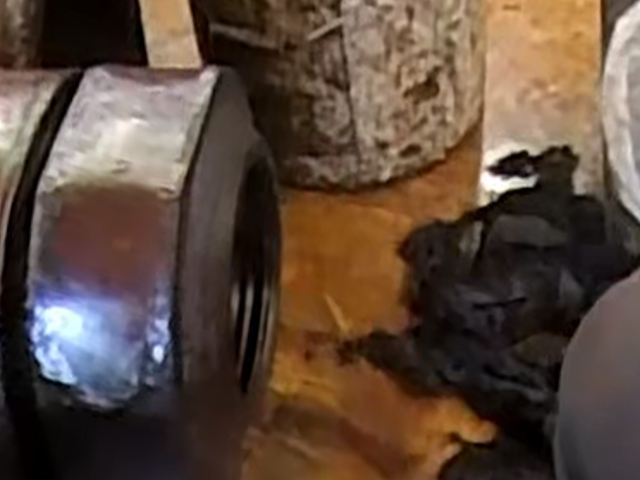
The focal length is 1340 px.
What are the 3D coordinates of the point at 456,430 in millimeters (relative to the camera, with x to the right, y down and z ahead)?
(111, 154, 1085)

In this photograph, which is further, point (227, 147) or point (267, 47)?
point (267, 47)

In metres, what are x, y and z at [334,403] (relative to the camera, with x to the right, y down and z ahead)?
(0.012, 0.136, 1.121)

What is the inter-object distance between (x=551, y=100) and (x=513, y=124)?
10.9cm

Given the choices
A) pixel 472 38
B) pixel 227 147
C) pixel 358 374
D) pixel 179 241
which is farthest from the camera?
pixel 472 38

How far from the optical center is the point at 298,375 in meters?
1.153

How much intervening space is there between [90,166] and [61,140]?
0.142 ft

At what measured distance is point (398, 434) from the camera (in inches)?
42.94

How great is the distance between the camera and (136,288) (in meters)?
0.863

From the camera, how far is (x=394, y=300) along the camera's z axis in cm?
124.7

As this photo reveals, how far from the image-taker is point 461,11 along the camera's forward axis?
137.3cm

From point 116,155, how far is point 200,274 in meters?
0.100

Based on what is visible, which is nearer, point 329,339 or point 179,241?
point 179,241

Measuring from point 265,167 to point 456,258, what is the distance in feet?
1.007

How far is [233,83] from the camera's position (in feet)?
3.314

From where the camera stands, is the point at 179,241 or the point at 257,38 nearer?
the point at 179,241

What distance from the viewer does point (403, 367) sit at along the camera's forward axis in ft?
3.775

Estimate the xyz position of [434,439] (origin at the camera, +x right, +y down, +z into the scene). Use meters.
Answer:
(0.092, 0.161, 1.082)

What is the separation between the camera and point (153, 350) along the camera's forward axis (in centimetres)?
83.6

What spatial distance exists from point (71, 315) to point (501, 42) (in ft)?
3.038

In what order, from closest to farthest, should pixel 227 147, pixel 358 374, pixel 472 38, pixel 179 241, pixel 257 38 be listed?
pixel 179 241
pixel 227 147
pixel 358 374
pixel 257 38
pixel 472 38

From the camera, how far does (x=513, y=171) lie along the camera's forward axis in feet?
4.515

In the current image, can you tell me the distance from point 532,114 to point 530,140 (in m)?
0.090
